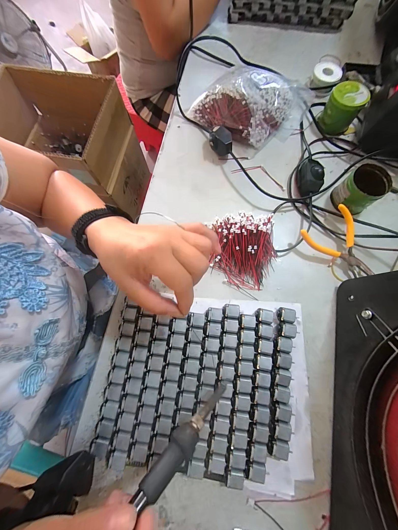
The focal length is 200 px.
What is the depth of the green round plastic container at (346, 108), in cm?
34.8
